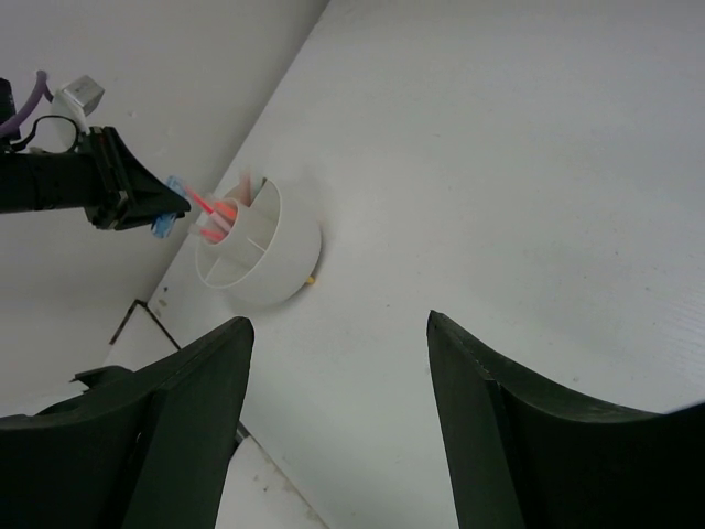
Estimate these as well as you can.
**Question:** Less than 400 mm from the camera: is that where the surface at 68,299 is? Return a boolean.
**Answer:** false

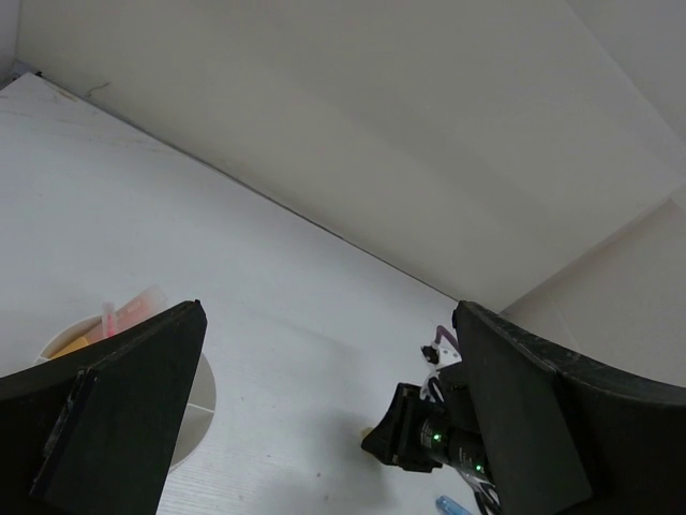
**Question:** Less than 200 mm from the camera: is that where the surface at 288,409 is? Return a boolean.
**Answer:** false

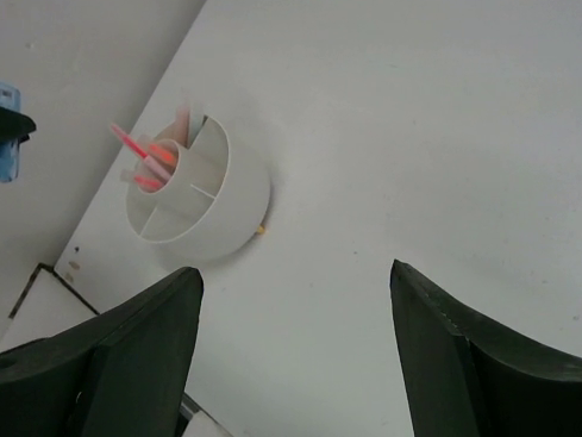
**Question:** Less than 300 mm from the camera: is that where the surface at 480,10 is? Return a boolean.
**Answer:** false

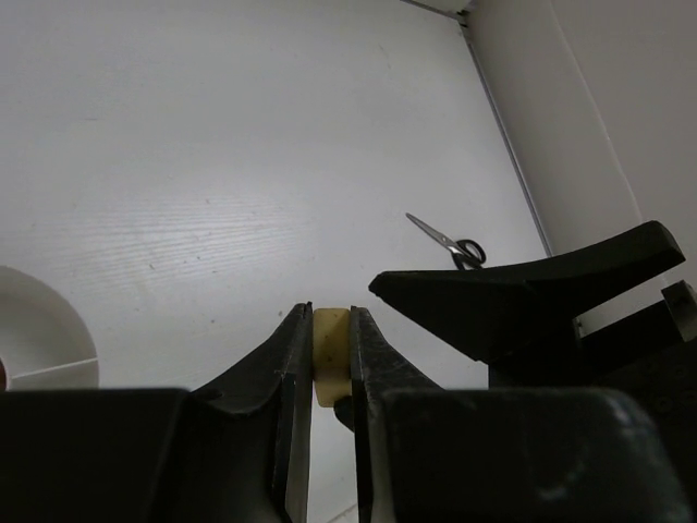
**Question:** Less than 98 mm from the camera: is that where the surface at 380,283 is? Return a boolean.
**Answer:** false

